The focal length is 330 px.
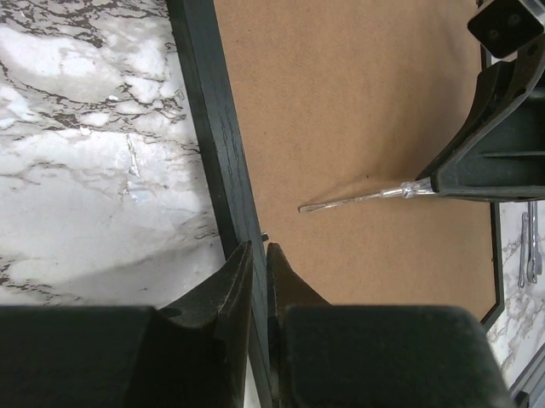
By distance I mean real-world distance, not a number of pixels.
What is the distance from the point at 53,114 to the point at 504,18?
0.983 ft

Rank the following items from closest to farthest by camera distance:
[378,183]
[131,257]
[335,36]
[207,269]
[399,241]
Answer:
1. [131,257]
2. [207,269]
3. [335,36]
4. [378,183]
5. [399,241]

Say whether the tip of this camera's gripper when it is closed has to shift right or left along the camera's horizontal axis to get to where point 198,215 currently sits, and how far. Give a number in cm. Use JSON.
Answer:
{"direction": "left", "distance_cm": 3.0}

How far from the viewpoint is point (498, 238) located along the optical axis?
1.251 ft

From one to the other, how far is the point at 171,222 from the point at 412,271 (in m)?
0.199

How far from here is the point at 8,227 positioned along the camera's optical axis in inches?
4.52

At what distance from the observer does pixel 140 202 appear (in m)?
0.142

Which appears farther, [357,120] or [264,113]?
[357,120]

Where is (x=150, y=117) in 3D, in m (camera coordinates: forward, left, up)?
(0.143, 0.054, 0.039)

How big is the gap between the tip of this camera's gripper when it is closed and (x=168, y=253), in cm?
4.2

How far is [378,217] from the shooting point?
23.4 centimetres

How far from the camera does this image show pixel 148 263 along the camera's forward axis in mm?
146

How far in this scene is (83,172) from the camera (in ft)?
0.422

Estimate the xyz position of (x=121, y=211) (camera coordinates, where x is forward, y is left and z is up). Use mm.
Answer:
(138, 64, -1)

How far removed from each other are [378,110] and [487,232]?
238mm

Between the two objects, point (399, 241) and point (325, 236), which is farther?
point (399, 241)

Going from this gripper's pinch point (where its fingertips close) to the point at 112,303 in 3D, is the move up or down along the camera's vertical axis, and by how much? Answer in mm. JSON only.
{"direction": "down", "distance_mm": 21}

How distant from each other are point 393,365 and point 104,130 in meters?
0.137

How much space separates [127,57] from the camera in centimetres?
13.6

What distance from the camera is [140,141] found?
0.141m

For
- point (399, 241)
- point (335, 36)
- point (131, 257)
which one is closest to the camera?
point (131, 257)

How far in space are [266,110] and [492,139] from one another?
0.467 feet

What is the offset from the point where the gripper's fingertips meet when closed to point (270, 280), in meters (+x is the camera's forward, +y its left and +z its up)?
(-0.048, -0.005, -0.003)

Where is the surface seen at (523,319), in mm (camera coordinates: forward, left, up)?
(497, -373, -167)

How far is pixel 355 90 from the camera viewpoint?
0.213 meters

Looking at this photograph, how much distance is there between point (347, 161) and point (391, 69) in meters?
0.084

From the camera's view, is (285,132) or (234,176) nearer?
(234,176)
